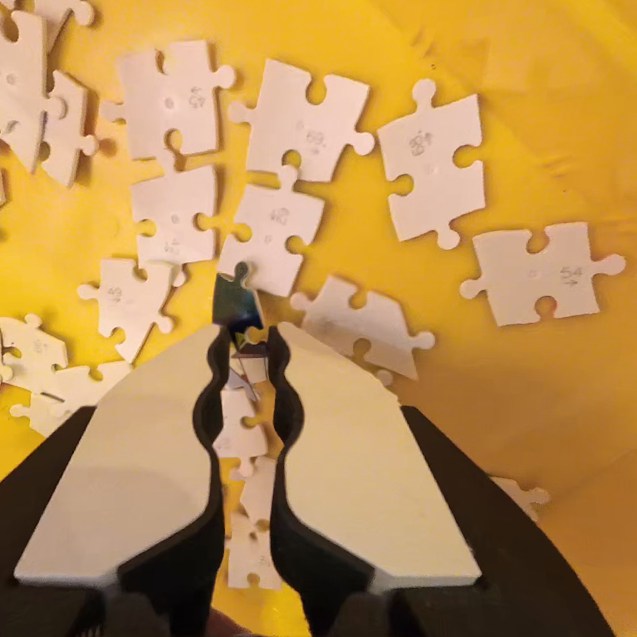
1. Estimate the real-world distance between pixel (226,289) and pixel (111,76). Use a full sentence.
Pixel (111,76) lies at a distance from pixel (226,289) of about 69 millimetres.
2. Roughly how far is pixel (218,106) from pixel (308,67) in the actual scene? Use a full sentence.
The distance of pixel (218,106) from pixel (308,67) is about 26 millimetres.
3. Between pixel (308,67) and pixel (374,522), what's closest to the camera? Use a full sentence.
Between pixel (308,67) and pixel (374,522), the one closer to the camera is pixel (374,522).
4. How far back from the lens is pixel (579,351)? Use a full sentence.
The distance between the lens and pixel (579,351) is 147 millimetres.
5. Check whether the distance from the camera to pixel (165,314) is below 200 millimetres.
yes
